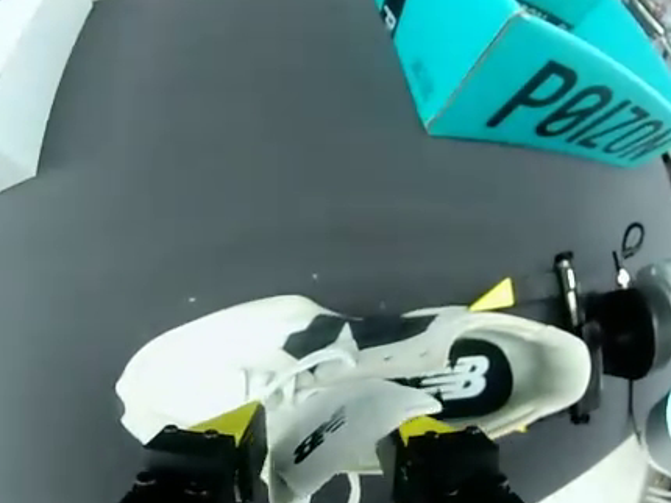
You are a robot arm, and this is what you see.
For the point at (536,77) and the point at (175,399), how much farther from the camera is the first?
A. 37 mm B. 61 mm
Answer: A. 37 mm
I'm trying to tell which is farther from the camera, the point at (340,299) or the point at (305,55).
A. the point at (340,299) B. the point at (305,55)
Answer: B. the point at (305,55)
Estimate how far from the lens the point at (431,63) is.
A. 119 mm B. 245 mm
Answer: B. 245 mm
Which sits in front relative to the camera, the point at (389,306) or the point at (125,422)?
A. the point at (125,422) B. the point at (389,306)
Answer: A. the point at (125,422)
